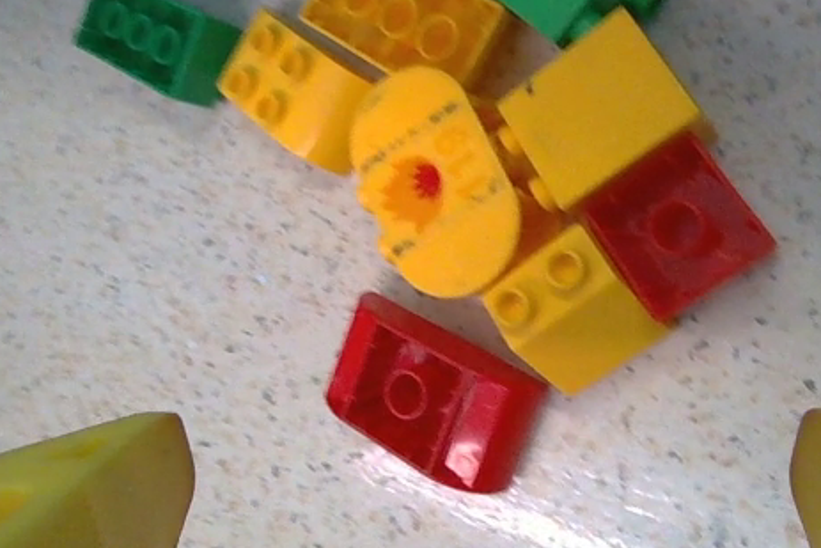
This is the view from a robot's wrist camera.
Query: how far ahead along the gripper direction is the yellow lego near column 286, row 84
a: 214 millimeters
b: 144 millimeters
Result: b
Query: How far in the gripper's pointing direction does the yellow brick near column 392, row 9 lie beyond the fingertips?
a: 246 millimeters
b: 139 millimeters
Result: b
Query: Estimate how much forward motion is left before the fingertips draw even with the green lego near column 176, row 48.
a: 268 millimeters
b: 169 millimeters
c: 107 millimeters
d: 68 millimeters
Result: b
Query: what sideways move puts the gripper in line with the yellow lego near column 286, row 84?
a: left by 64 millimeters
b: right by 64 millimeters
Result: a
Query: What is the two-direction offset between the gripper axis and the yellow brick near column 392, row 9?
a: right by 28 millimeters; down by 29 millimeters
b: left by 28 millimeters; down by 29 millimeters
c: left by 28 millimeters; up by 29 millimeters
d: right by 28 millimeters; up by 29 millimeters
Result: c
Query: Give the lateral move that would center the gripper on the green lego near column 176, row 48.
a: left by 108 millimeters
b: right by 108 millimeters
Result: a
